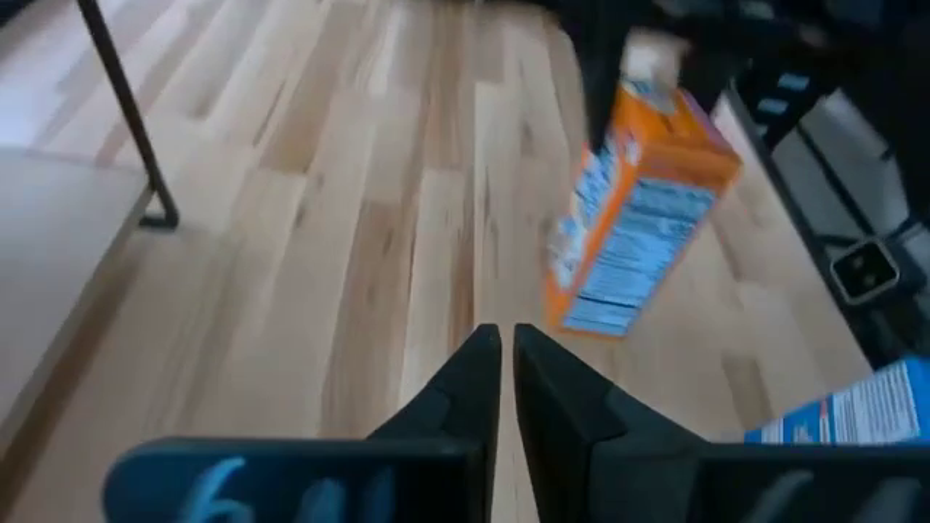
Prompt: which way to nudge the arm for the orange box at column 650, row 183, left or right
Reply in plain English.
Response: In the photo, the orange box at column 650, row 183 is found to the right of the gripper.

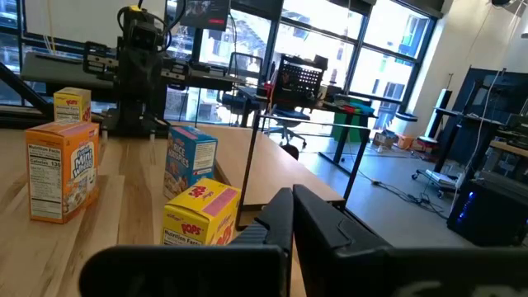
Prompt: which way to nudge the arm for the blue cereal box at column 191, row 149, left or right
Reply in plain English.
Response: In the photo, the blue cereal box at column 191, row 149 is found to the left of the gripper.

